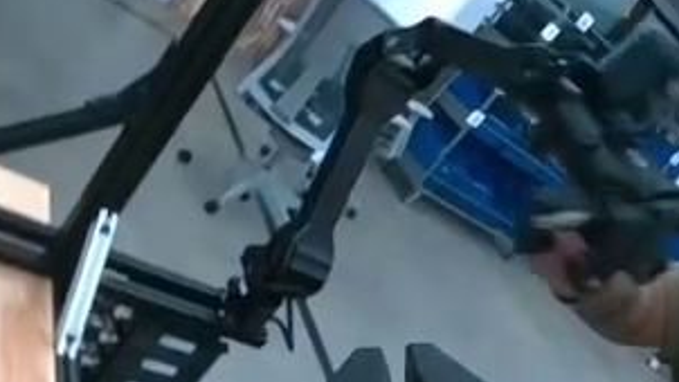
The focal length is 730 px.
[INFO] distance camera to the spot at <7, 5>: 389 centimetres
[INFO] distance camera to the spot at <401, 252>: 463 centimetres
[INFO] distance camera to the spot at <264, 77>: 344 centimetres
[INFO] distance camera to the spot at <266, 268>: 90 centimetres
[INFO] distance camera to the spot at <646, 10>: 559 centimetres
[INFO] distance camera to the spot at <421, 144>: 536 centimetres
